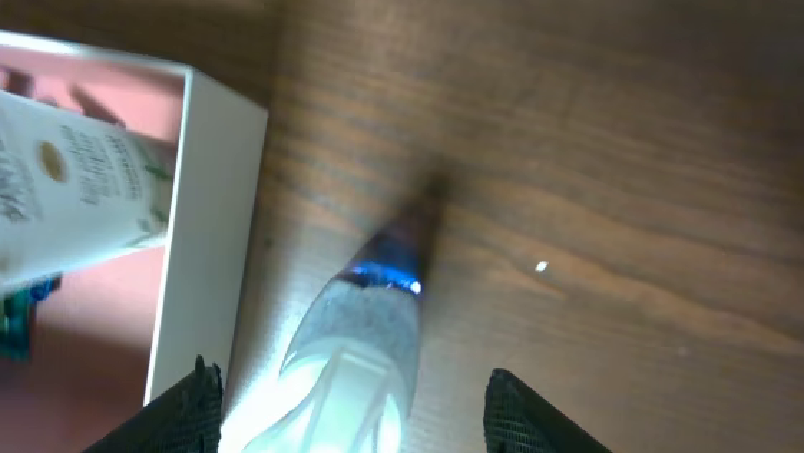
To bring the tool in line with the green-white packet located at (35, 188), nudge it left.
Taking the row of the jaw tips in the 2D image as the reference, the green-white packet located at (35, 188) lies above it.
